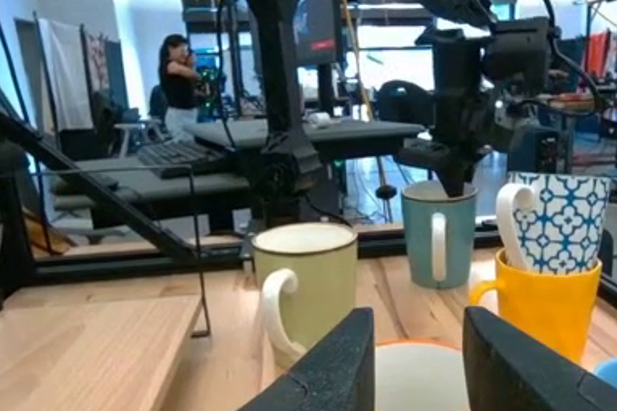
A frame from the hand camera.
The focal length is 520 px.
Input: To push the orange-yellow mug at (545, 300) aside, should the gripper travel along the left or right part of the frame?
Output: right
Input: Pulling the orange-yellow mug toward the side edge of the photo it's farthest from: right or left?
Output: left
